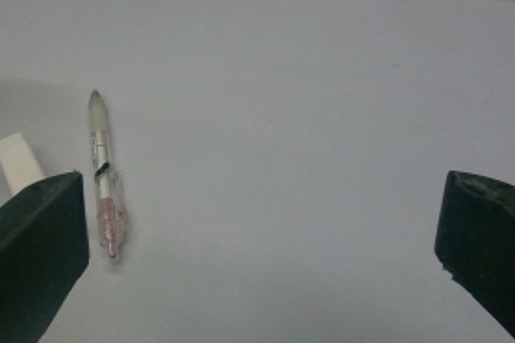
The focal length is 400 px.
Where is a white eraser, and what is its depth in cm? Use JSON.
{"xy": [23, 171], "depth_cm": 22.7}
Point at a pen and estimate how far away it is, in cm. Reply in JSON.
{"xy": [110, 212], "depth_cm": 21.7}
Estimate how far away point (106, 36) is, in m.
0.366
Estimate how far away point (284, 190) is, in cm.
22.3
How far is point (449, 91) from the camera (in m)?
0.267
